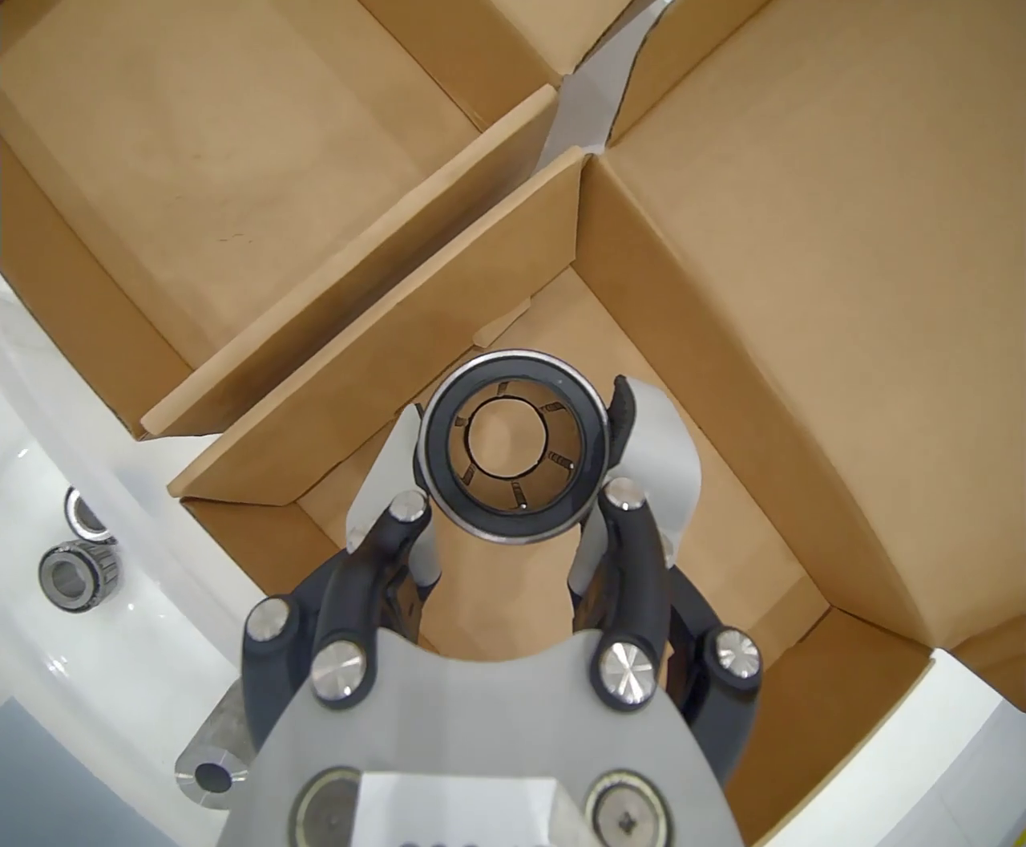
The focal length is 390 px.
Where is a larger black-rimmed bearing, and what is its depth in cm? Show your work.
Location: (535, 501)
Edge pixels: (498, 541), (529, 350)
Apparent size = sqrt((529 - 498)**2 + (541 - 350)**2) = 193 px
True size ~ 5.3 cm
Distance = focal length * true size / apparent size = 390 * 5.3 / 193 = 10.7 cm
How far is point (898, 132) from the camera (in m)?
0.111
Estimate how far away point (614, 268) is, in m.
0.180
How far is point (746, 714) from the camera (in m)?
0.060
